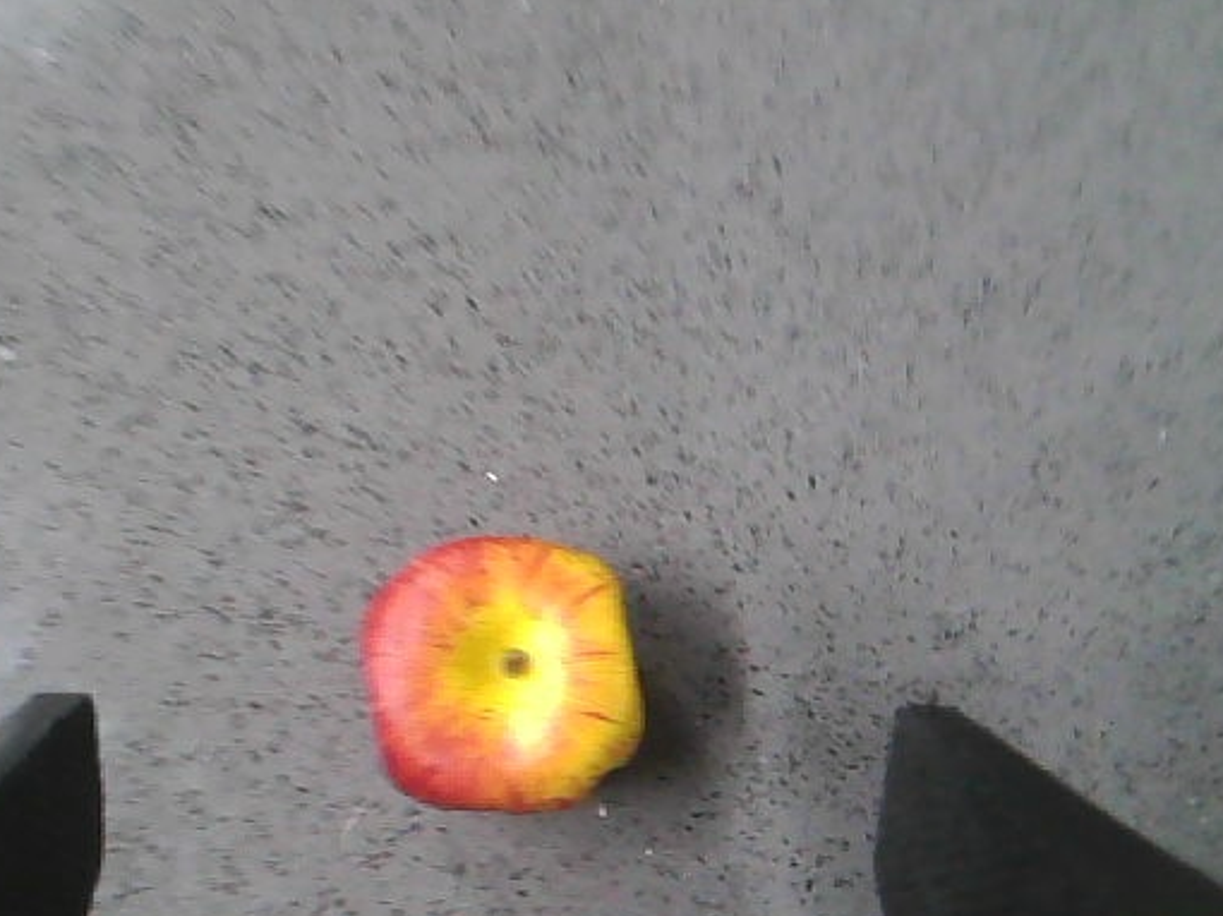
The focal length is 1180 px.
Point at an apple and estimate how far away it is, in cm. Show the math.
Pixel: (495, 646)
Opposite edges: (477, 538), (525, 812)
Size in pixels = sqrt((525 - 477)**2 + (812 - 538)**2) = 278 px
Actual size ~ 5.9 cm
Distance from the camera = focal length * actual size / size in pixels = 1180 * 5.9 / 278 = 25.0 cm
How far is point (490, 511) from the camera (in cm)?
32.3
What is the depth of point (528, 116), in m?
0.354
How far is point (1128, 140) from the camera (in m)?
0.353
